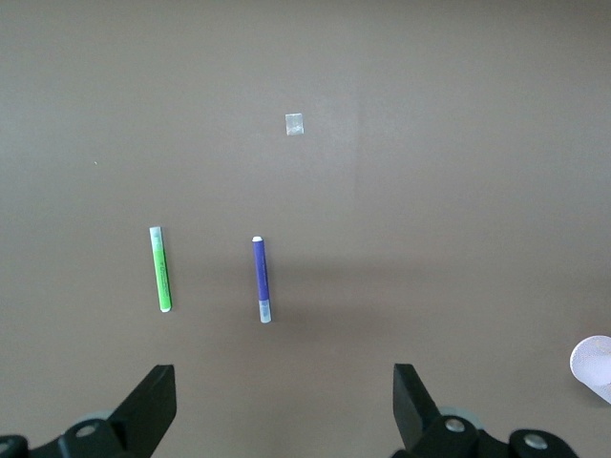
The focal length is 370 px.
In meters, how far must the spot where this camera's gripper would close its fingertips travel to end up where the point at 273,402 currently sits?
0.478

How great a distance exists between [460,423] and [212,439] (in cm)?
60.9

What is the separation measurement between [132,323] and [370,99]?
50.1 centimetres

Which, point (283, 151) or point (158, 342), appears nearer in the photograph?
point (283, 151)

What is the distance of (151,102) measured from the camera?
0.538 meters

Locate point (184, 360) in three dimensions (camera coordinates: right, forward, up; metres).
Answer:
(-0.197, 0.587, -0.203)

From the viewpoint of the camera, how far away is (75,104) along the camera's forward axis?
54.1cm

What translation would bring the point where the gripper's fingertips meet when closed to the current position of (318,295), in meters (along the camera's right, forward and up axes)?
(0.025, 0.403, -0.033)

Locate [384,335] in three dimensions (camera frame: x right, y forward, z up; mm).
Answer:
(117, 571, -158)

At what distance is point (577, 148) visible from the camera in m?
0.526

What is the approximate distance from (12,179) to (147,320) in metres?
0.295

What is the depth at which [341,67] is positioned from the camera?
523mm

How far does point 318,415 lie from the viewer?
1.942 ft

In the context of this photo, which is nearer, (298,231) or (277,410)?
(298,231)

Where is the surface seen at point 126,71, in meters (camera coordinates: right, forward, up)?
(-0.264, 0.533, 0.236)

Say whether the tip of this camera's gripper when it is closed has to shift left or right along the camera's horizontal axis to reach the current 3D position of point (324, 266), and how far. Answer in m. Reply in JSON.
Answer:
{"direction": "right", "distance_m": 0.034}

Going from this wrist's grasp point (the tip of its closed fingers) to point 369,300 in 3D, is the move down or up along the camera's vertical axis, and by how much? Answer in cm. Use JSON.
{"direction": "down", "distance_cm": 4.0}

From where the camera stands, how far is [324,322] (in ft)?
1.876

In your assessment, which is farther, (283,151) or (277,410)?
(277,410)

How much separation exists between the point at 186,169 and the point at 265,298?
0.227 metres

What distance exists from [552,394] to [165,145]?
706 millimetres

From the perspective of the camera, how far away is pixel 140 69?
1.744ft

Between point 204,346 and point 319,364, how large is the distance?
18.3 centimetres

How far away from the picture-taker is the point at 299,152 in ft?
1.775

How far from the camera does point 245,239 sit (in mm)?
560
